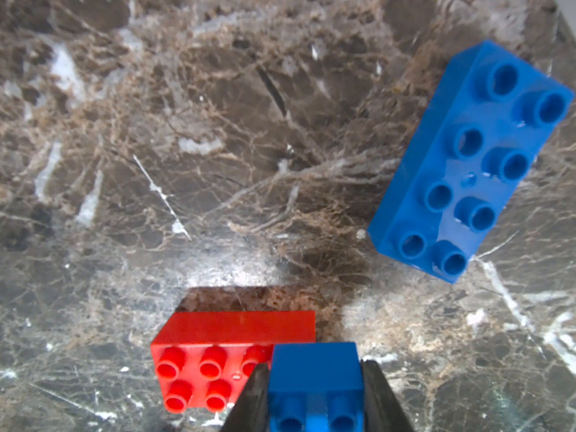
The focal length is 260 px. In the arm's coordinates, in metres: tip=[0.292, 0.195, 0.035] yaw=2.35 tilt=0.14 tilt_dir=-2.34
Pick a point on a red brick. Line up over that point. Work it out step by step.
Red brick: at (226, 336)
Spot straight below the gripper: (318, 376)
Offset right in the image ≈ -0.037 m
Offset up in the image ≈ 0.007 m
Image right, in the arm's axes = (cos(yaw), sin(yaw)) = (cos(2.35), sin(2.35)) = (-0.703, 0.711)
Image up, in the arm's axes = (-sin(yaw), cos(yaw)) = (-0.711, -0.703)
Move = offset right × image right + offset up × image up = -0.037 × (-0.703, 0.711) + 0.007 × (-0.711, -0.703) = (0.021, -0.031) m
New position = tip + move = (0.292, 0.195) + (0.021, -0.031) = (0.313, 0.164) m
Distance to move = √(0.021² + (-0.031)²) = 0.037 m
Already lined up (within 0.02 m)? 0.037 ≥ 0.02, so no
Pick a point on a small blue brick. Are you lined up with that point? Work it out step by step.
Small blue brick: at (315, 366)
Spot straight below the gripper: (318, 376)
Offset right in the image ≈ -0.001 m
Offset up in the image ≈ 0.009 m
Image right, in the arm's axes = (cos(yaw), sin(yaw)) = (cos(2.35), sin(2.35)) = (-0.703, 0.711)
Image up, in the arm's axes = (-sin(yaw), cos(yaw)) = (-0.711, -0.703)
Move = offset right × image right + offset up × image up = -0.001 × (-0.703, 0.711) + 0.009 × (-0.711, -0.703) = (-0.006, -0.007) m
New position = tip + move = (0.292, 0.195) + (-0.006, -0.007) = (0.286, 0.188) m
Distance to move = √((-0.006)² + (-0.007)²) = 0.009 m
Lined up (within 0.02 m)? 0.009 < 0.02, so yes
